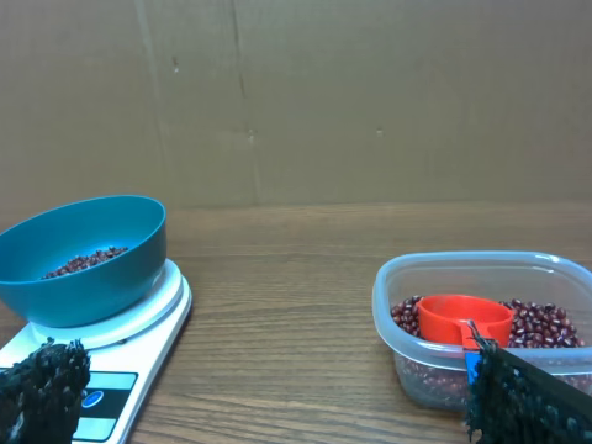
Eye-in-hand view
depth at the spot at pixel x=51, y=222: 42.0 cm.
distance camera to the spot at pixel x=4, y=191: 71.2 cm.
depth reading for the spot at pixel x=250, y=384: 32.3 cm.
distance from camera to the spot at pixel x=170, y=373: 33.9 cm.
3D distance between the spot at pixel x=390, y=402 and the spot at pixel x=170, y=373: 18.2 cm.
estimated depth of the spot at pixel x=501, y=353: 9.0 cm.
